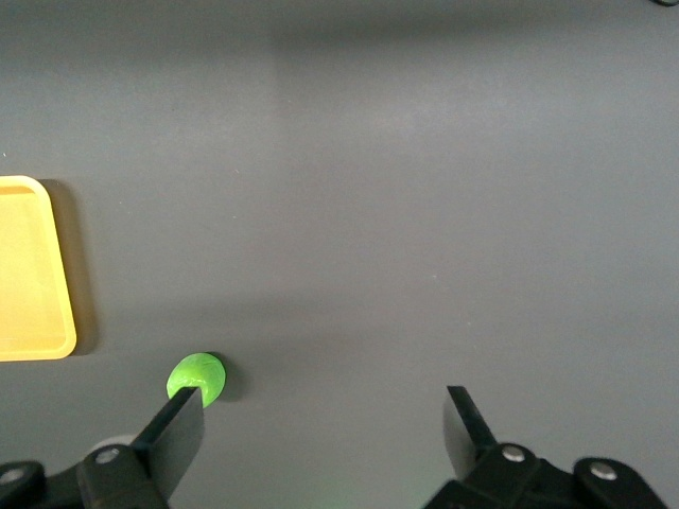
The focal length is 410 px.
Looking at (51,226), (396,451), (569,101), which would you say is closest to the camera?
(569,101)

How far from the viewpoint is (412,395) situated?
2.018 ft

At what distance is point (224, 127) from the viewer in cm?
55.2

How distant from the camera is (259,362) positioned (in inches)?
24.22

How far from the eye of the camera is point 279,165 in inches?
21.99

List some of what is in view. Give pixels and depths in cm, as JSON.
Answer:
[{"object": "green apple", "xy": [196, 375], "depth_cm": 55.9}]

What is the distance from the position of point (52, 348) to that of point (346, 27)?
620mm

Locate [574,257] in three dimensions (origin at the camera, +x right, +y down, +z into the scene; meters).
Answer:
(0.322, 0.001, 0.566)

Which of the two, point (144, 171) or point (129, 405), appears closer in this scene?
point (144, 171)

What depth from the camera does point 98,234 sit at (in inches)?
23.16

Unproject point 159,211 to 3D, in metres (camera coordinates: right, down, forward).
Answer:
(-0.258, -0.063, 0.578)

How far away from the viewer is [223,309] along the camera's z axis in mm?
602

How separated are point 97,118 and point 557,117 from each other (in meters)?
0.62

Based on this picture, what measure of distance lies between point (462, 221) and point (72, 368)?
0.63 metres

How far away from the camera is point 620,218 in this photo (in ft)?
1.82

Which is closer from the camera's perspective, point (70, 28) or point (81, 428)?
point (70, 28)

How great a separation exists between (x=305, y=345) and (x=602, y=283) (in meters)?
0.43

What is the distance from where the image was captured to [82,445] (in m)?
0.66
